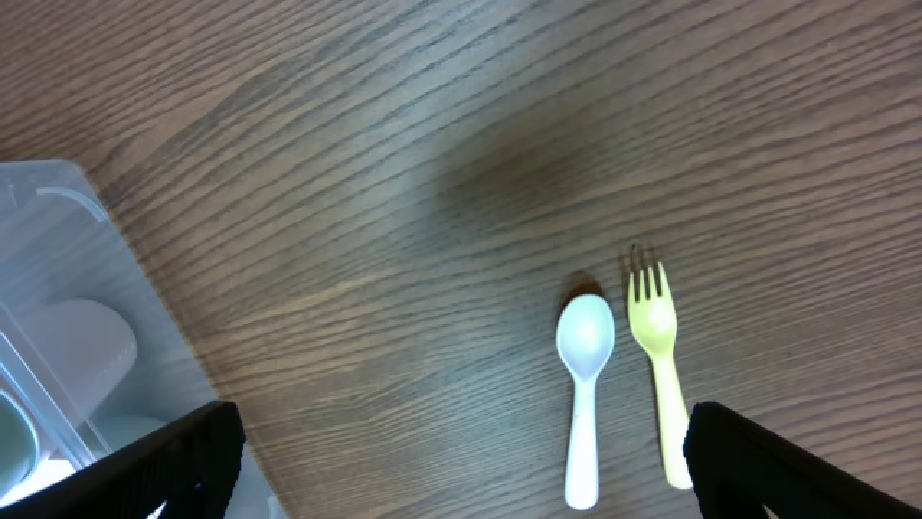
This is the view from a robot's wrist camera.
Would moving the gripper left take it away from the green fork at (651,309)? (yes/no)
yes
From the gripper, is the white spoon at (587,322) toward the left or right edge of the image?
right
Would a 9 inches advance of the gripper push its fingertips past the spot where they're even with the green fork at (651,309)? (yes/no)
yes
